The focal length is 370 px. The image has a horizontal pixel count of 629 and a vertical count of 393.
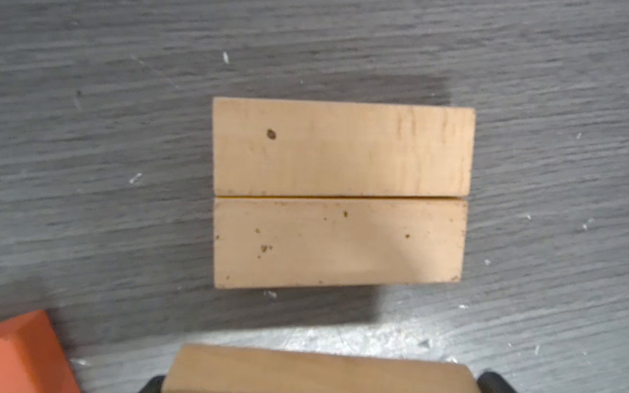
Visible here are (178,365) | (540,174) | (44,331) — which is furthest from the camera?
(540,174)

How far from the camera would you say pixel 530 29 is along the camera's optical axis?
122 millimetres

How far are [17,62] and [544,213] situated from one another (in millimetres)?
173

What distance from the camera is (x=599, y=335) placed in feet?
0.47

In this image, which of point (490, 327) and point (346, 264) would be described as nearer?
point (346, 264)

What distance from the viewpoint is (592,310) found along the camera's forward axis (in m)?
0.14

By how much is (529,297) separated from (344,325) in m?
0.07

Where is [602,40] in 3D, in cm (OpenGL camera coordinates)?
(10.1, 5.1, -12.6)

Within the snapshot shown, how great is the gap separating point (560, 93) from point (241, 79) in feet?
0.36

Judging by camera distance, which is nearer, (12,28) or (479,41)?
(12,28)

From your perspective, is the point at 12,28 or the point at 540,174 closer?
the point at 12,28

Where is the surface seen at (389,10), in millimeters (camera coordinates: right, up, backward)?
(23, 55, -113)

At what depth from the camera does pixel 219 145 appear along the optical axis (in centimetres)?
9.8

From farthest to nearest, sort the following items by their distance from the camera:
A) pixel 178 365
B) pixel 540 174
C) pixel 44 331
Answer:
pixel 540 174
pixel 44 331
pixel 178 365

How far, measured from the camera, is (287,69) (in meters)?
0.11

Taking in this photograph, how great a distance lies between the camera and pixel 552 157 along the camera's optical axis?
0.13m

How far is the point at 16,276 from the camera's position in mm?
108

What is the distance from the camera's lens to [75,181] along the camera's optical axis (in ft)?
0.35

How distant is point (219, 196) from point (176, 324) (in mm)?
46

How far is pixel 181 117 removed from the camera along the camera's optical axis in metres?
0.11

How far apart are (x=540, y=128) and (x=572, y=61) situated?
24 mm

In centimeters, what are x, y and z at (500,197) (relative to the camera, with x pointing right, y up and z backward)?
(6.6, 0.0, -12.9)

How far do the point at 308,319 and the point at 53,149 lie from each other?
0.09m
